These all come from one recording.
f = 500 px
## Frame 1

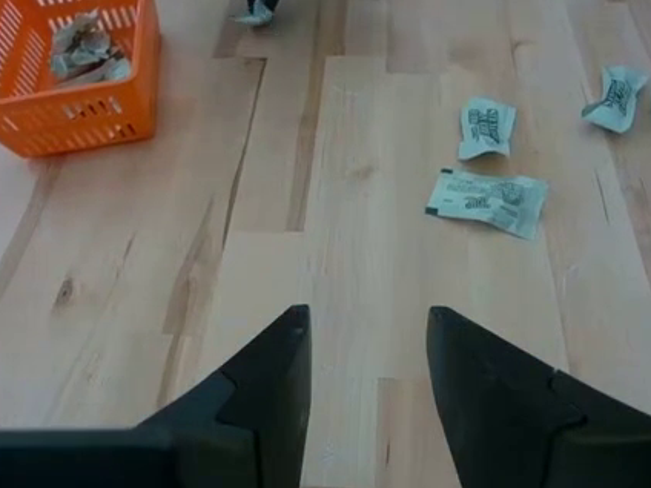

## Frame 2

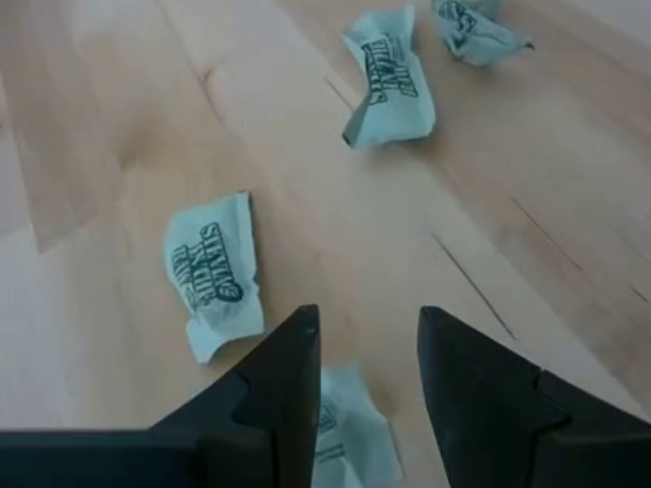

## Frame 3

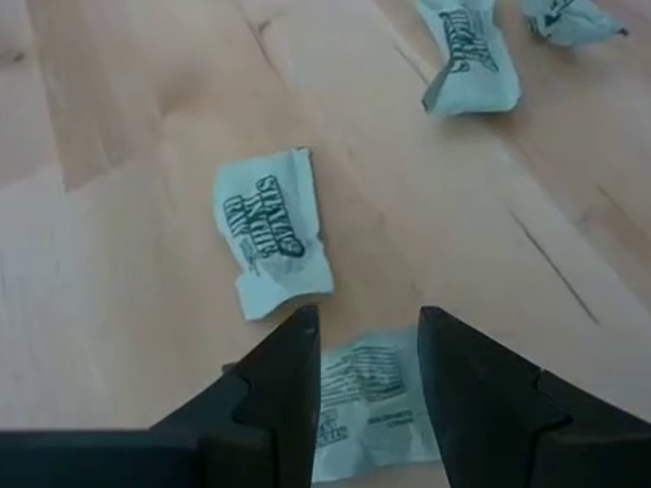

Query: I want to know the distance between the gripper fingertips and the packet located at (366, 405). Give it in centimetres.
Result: The gap between the jaw tips and the packet located at (366, 405) is about 2.0 cm.
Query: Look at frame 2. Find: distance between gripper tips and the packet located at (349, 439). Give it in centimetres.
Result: From the fingertips, the distance to the packet located at (349, 439) comes to 3.1 cm.
